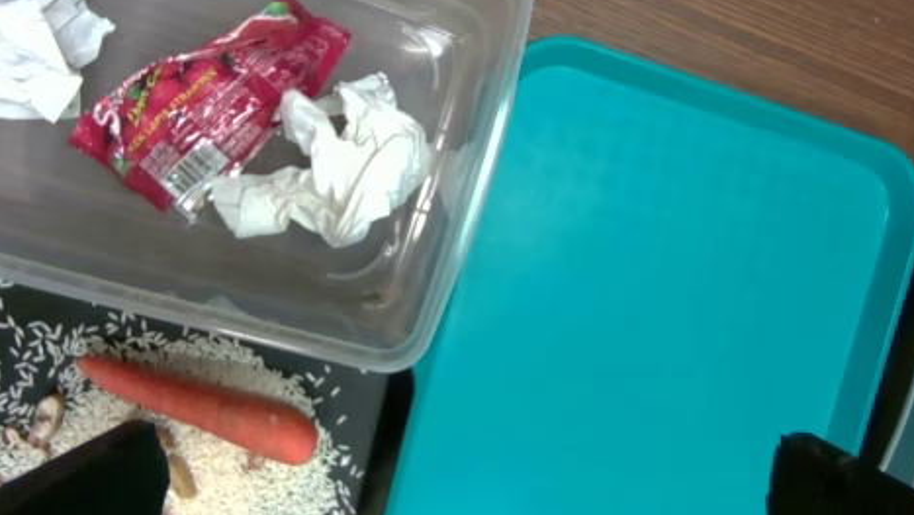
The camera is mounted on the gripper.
Looking at this photo, what's the depth of the teal tray located at x=670, y=318, in centimetres? Leave out the unit. Answer: 40.1
Can u tell how long the red wrapper located at x=182, y=124 is
(in centimetres) Leave out the unit. Answer: 12.3
how far is the red wrapper located at x=182, y=124 from the teal tray located at x=670, y=318 in real life
(in centimetres) Leave out the unit. Answer: 30.4
